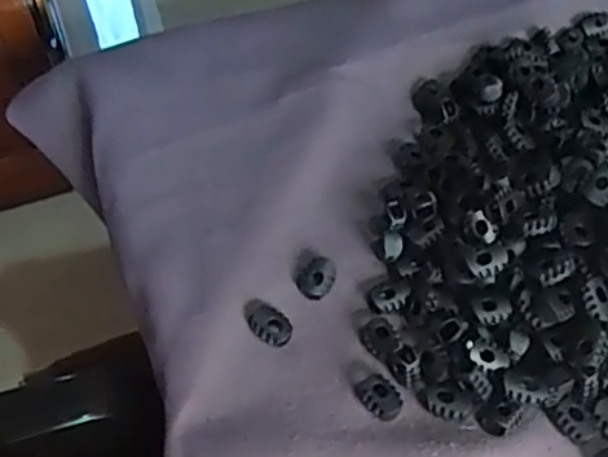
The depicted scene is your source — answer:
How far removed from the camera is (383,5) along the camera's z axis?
0.52 metres

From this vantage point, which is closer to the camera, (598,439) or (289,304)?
(598,439)

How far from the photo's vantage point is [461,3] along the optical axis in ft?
1.71

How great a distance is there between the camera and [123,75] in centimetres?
49.4

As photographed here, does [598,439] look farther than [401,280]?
No

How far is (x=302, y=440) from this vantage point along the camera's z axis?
1.133ft

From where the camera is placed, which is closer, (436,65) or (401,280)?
(401,280)

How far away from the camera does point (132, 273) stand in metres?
0.41

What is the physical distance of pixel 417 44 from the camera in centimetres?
50.0

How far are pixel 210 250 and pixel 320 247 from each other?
59 millimetres

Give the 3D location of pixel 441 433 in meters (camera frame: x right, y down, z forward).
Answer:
(0.064, 0.095, 0.346)

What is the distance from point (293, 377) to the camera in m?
0.37

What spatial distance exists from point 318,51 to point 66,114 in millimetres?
169

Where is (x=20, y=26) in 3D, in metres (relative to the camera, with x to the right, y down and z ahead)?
(-0.333, -0.236, 0.911)

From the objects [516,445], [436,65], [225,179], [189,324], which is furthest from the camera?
[436,65]

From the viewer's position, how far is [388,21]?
50.8 centimetres

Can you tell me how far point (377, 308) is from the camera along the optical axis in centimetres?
38.6

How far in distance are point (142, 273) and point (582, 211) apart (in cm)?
23.1

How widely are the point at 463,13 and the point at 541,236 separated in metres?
0.21

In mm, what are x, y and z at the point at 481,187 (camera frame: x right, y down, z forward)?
(91, -21, 387)

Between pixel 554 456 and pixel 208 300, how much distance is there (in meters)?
0.18

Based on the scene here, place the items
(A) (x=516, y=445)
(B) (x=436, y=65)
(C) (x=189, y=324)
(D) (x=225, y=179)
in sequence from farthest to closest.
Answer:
(B) (x=436, y=65) > (D) (x=225, y=179) > (C) (x=189, y=324) > (A) (x=516, y=445)

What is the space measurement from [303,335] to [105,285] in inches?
27.93
